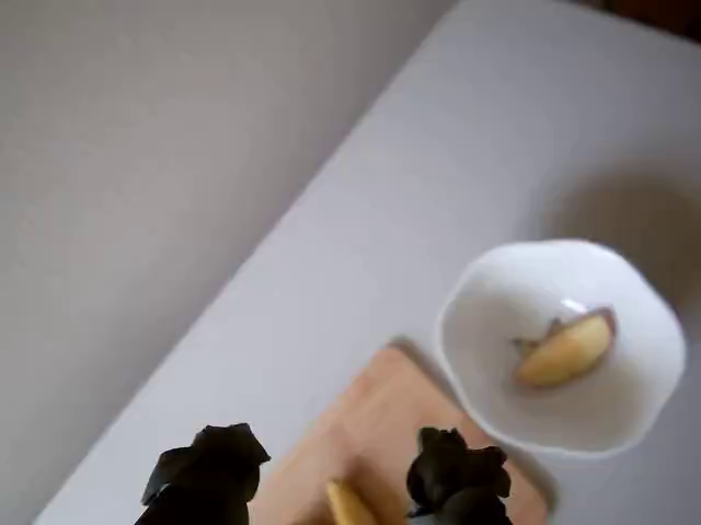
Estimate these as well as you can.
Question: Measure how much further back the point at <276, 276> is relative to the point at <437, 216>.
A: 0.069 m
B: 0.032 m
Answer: A

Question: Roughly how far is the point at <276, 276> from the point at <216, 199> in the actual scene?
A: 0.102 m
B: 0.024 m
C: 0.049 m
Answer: A

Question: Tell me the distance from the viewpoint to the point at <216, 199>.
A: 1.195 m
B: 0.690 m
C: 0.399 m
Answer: C

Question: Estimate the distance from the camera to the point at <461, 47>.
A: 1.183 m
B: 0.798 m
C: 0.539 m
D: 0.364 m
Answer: D

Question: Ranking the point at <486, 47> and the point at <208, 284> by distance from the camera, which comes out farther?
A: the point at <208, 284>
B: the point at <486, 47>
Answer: A

